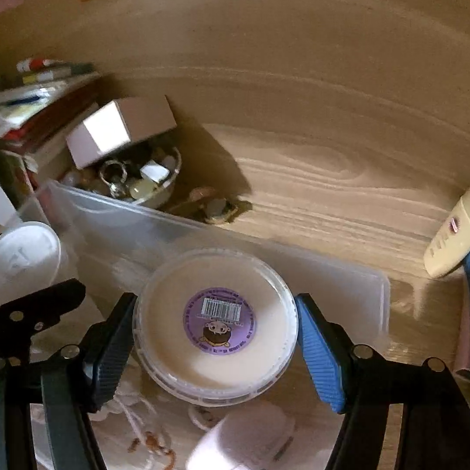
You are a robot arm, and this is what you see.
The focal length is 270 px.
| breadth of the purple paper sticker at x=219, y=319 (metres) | 0.029 |
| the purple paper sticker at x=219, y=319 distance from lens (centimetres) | 10.6 |
